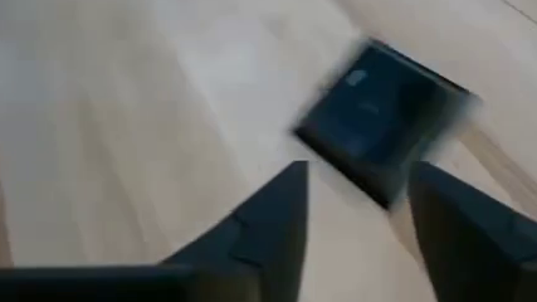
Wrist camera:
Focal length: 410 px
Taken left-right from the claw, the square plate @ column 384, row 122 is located 1.6 cm to the right.
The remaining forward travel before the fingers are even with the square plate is 7.5 cm.
